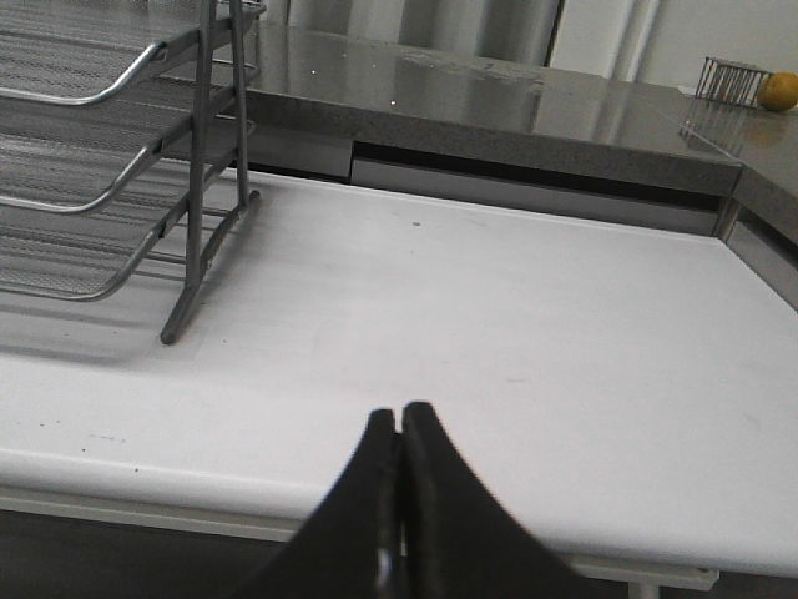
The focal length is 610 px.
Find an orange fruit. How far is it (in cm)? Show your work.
Location: (777, 94)
Endpoints: (777, 73), (777, 110)
Apparent size = 110 − 73 = 37 px
Physical size ≈ 6.4 cm
Depth = focal length × physical size ÷ apparent size = 610 × 6.4 ÷ 37 = 105.5 cm
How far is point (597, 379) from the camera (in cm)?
46.0
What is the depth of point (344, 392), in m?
0.406
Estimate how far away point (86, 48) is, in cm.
44.1
